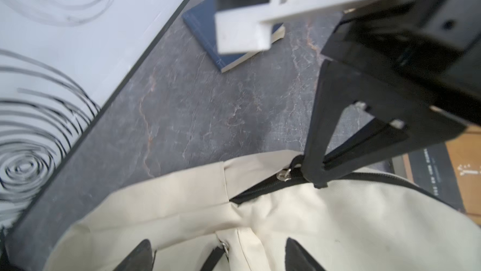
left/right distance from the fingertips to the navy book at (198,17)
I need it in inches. 1.7 inches left
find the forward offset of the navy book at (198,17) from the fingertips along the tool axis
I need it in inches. 15.0 inches
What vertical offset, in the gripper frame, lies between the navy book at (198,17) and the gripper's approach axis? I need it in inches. 5.3 inches up
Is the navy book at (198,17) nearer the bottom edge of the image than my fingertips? no
